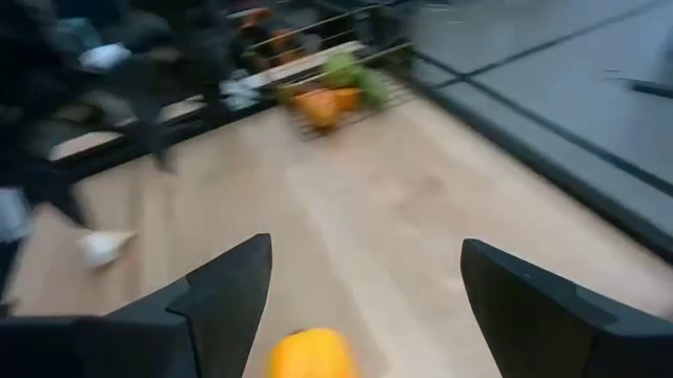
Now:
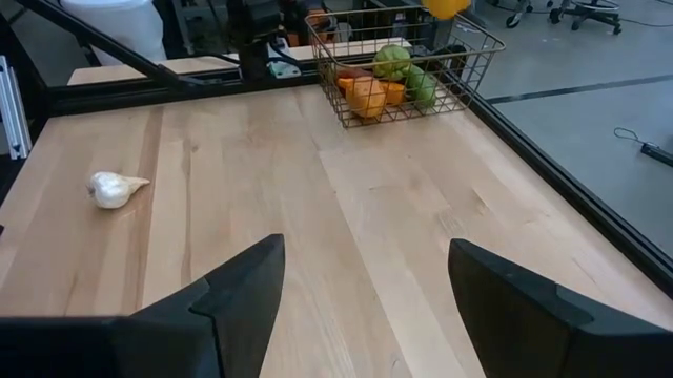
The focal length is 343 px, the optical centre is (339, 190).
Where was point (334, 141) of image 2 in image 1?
[298, 156]
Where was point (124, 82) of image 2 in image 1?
[101, 146]
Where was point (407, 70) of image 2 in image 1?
[356, 73]
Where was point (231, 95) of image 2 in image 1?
[200, 134]
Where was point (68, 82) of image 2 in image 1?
[53, 158]
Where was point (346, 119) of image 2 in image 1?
[306, 133]
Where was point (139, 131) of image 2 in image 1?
[120, 188]
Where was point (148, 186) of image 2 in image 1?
[135, 237]
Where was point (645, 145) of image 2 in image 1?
[634, 82]
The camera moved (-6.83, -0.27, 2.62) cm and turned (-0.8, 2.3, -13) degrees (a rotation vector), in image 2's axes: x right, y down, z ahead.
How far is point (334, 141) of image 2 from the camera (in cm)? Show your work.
In image 1: (298, 156)
Lens distortion: small
With the camera's turn undone = (298, 156) rotated by (0.8, -2.3, 13) degrees = (293, 141)
Shift in x = 293 - 334 = -41 px
Pixels from centre = 293 - 339 = -46 px
Depth = (focal length · move right - pixels from centre · move ahead) / shift = (343 · (-6.83) - (-46) · 2.62) / (-41) = (-2342.69 - (-120.52)) / (-41) = -2222.17 / (-41) = 54.2 cm
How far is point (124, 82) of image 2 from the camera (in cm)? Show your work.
In image 1: (101, 146)
Lens distortion: small
With the camera's turn undone = (101, 146) rotated by (0.8, -2.3, 13) degrees = (97, 84)
Shift in x = 97 - 124 = -27 px
Pixels from centre = 97 - 339 = -242 px
Depth = (focal length · move right - pixels from centre · move ahead) / shift = (343 · (-6.83) - (-242) · 2.62) / (-27) = (-2342.69 - (-634.04)) / (-27) = -1708.65 / (-27) = 63.3 cm
